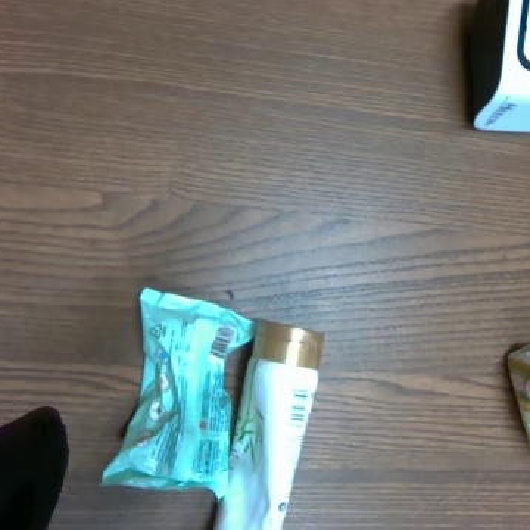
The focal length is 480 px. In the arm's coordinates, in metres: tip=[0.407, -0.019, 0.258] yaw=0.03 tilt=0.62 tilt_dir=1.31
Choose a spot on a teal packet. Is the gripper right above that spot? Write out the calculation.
Teal packet: at (171, 457)
Going straight down, the gripper lands at: (233, 360)
Offset right in the image: about -0.039 m
Offset up in the image: about -0.060 m
Image right, in the arm's axes = (cos(yaw), sin(yaw)) = (cos(0.03), sin(0.03)) = (1.000, 0.030)
Image up, in the arm's axes = (-sin(yaw), cos(yaw)) = (-0.030, 1.000)
Move = offset right * image right + offset up * image up = -0.039 * (1.000, 0.030) + (-0.060) * (-0.030, 1.000) = (-0.037, -0.061) m
Target = tip + move = (0.407, -0.019) + (-0.037, -0.061) = (0.370, -0.080) m
Length of the move = sqrt((-0.037)^2 + (-0.061)^2) = 0.071 m
Lined up (within 0.02 m)? 0.071 >= 0.02, so no
